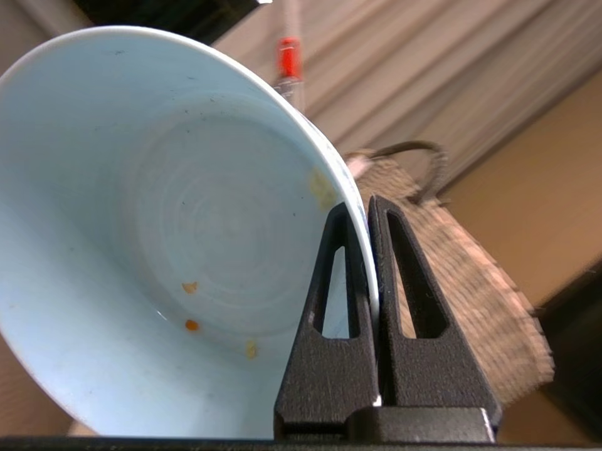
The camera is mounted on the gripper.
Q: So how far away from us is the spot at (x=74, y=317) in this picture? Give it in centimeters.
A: 16.5cm
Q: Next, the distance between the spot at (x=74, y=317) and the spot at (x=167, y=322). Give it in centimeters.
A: 3.8cm
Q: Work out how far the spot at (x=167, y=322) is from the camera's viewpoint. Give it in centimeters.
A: 18.9cm
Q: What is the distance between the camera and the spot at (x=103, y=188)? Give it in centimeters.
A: 17.0cm
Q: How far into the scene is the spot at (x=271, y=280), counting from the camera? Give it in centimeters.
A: 18.0cm
